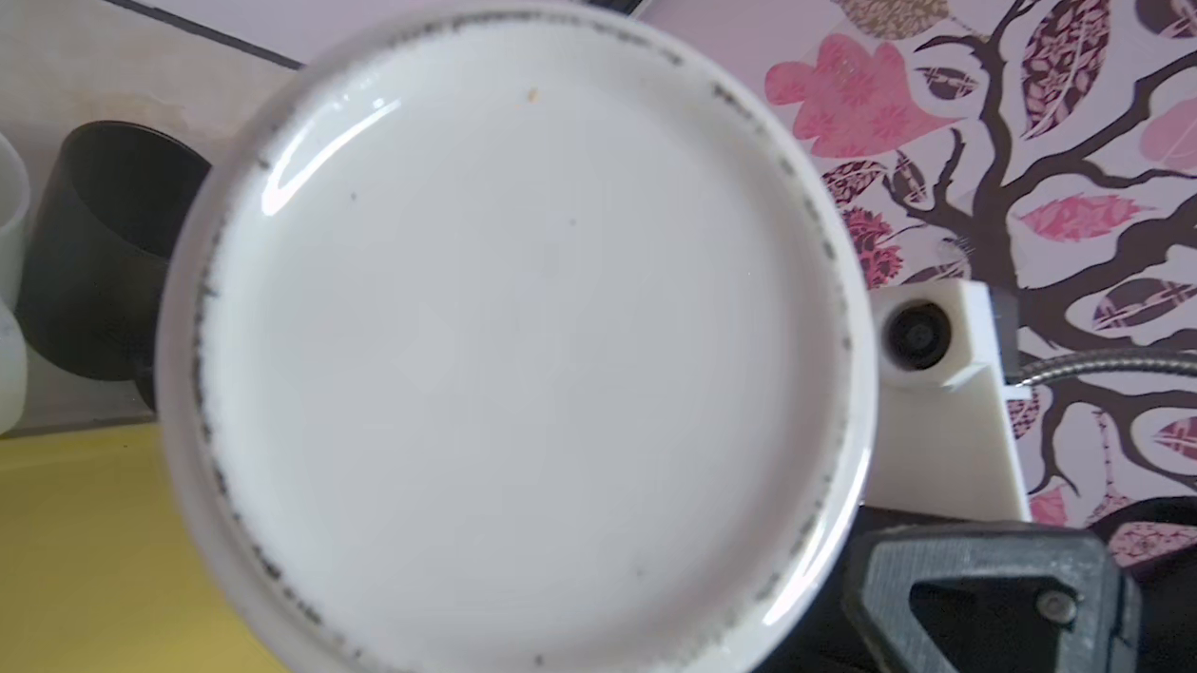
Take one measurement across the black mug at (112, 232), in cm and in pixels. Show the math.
Physical span ≈ 12.0 cm
Endpoints: (78, 375), (138, 125)
Apparent span = √((138 - 78)² + (375 - 125)²) = 257 px
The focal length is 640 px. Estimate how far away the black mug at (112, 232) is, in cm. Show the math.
Depth = focal length · physical span / apparent span = 640 · 12.0 / 257 = 29.9 cm
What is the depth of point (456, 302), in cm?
6.7
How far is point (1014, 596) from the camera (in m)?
0.158
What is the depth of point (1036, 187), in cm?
56.4
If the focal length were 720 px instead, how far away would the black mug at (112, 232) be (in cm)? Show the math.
Depth = focal length · physical span / apparent span = 720 · 12.0 / 257 = 33.6 cm
